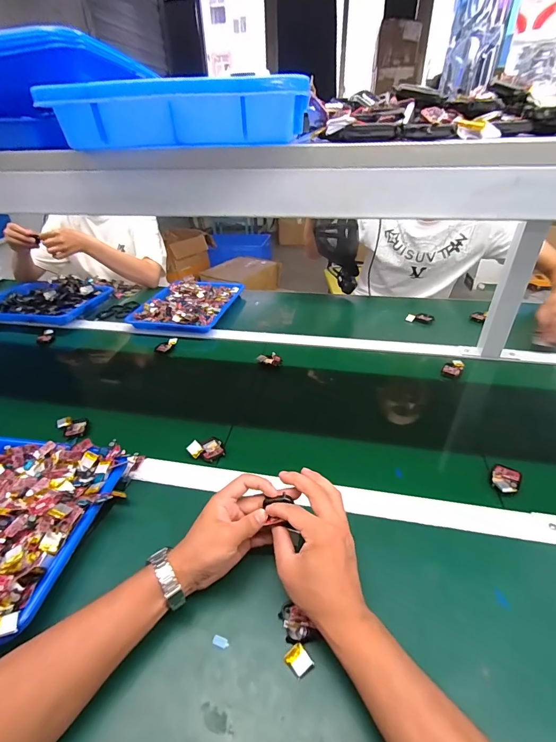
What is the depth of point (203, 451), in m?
0.553
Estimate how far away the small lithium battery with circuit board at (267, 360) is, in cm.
78.8
